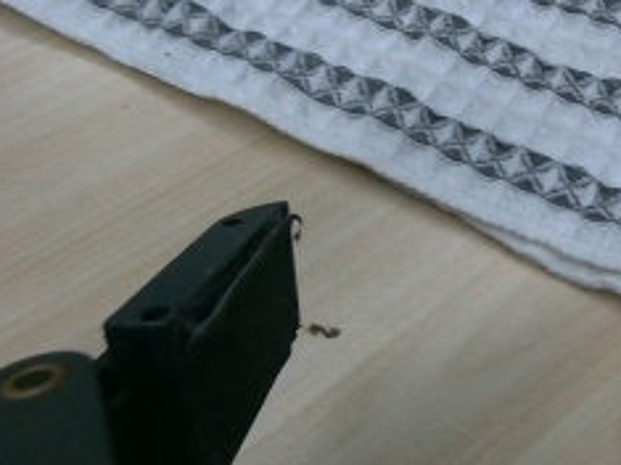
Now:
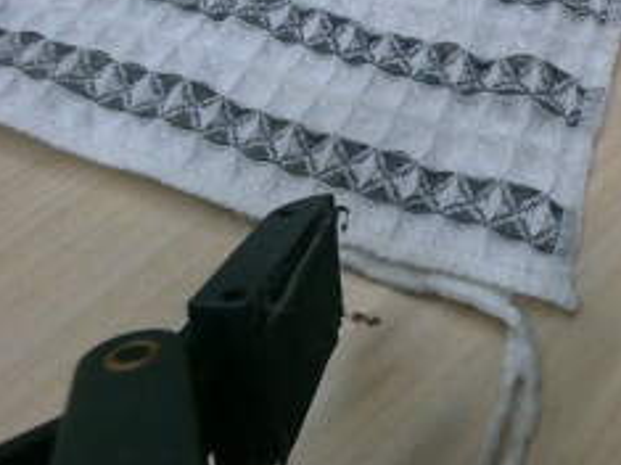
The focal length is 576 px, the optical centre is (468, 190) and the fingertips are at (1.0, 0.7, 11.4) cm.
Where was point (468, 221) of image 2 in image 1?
out of view
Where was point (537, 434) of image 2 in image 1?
out of view
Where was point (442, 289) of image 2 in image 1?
[619, 287]
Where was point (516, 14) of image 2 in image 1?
out of view
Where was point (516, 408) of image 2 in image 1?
out of view
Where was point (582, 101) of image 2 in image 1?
out of view
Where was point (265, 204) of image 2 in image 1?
[462, 199]
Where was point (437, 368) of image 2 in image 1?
[612, 355]
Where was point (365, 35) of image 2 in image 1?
[541, 65]
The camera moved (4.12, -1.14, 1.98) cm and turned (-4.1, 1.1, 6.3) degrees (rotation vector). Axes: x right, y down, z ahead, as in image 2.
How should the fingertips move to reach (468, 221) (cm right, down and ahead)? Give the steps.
Match in image 1: out of view, so can't triangulate
Estimated depth: about 12.8 cm
Right of the camera = (x - centre x) * depth / focal length = (468 - 468) * 12.8 / 576 = 0.0 cm
Down from the camera = (y - centre y) * depth / focal length = (221 - 190) * 12.8 / 576 = 0.7 cm
From the fingertips = (right, down, depth) - fingertips = (0.0, 0.7, 12.8) - (1.0, 0.7, 11.4) = (-1.0, 0.0, 1.4) cm
Between the fingers? maybe
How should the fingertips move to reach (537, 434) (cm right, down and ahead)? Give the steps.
Match in image 1: out of view, so can't triangulate
Estimated depth: about 11.1 cm
Right of the camera = (x - centre x) * depth / focal length = (537 - 468) * 11.1 / 576 = 1.3 cm
Down from the camera = (y - centre y) * depth / focal length = (434 - 190) * 11.1 / 576 = 4.7 cm
From the fingertips = (right, down, depth) - fingertips = (1.3, 4.7, 11.1) - (1.0, 0.7, 11.4) = (0.3, 4.0, -0.3) cm
Between the fingers? no
